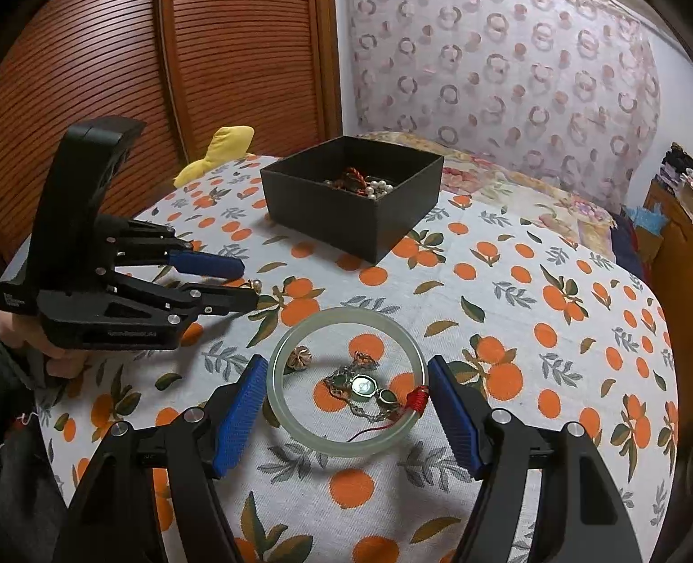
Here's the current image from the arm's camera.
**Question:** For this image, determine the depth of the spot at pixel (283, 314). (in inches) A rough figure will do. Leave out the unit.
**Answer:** 7

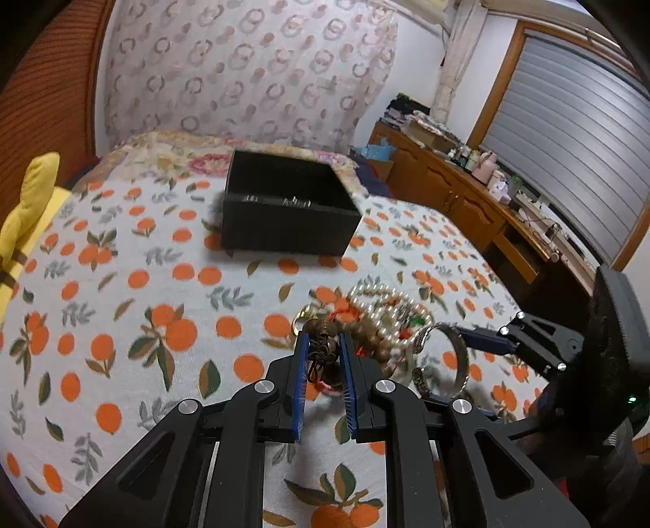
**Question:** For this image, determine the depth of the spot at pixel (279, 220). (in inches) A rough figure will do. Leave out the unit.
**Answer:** 8

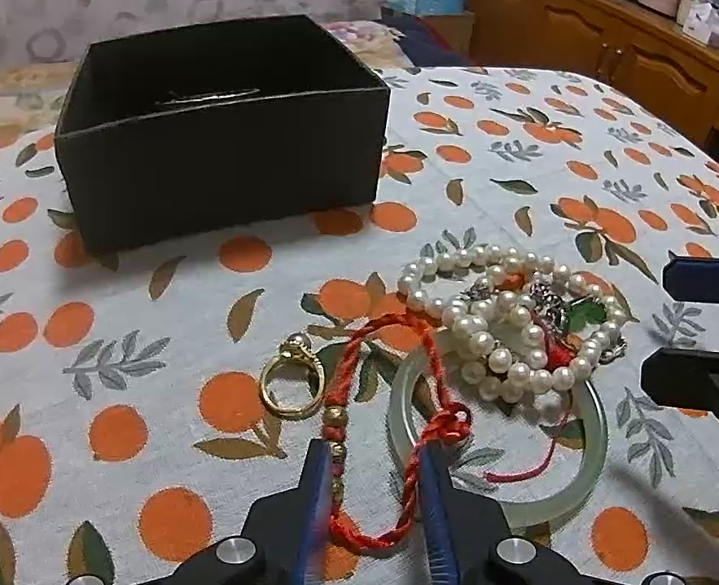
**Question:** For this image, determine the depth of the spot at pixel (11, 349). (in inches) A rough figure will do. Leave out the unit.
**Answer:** 6

